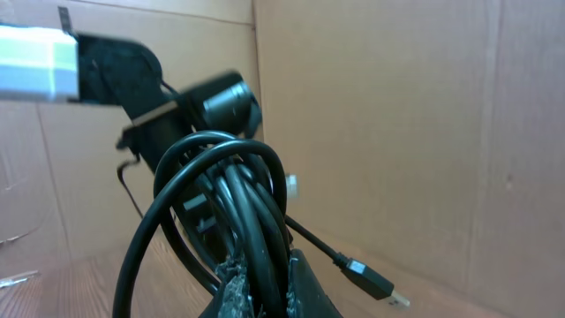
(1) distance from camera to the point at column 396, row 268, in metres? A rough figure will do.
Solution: Roughly 0.62 metres.
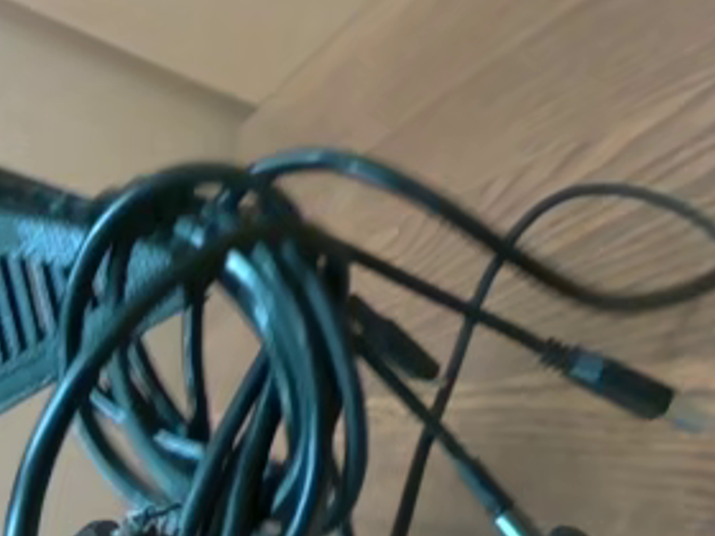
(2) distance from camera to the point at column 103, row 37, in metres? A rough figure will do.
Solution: Roughly 0.92 metres.
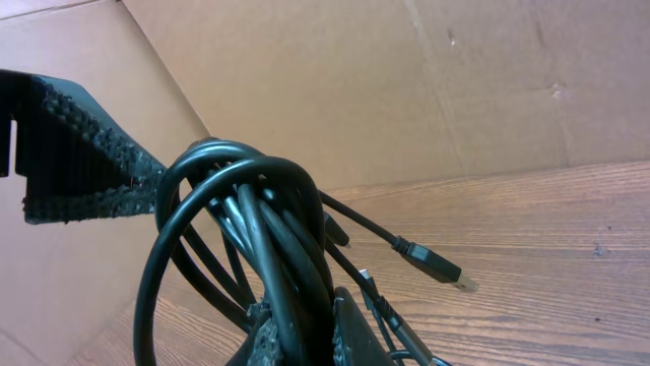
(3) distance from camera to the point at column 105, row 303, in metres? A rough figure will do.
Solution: Roughly 0.80 metres.
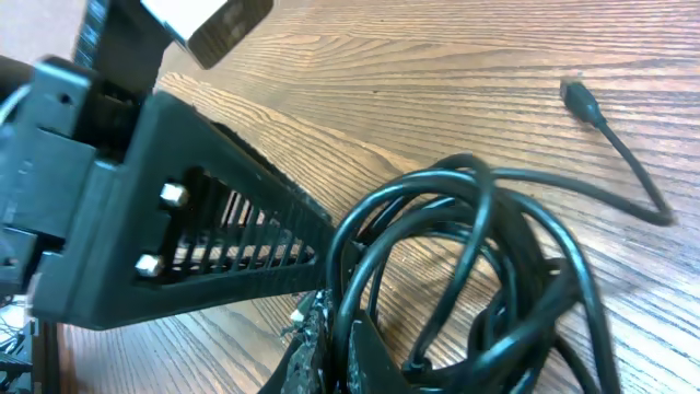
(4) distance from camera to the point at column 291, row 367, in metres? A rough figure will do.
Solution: Roughly 0.06 metres.
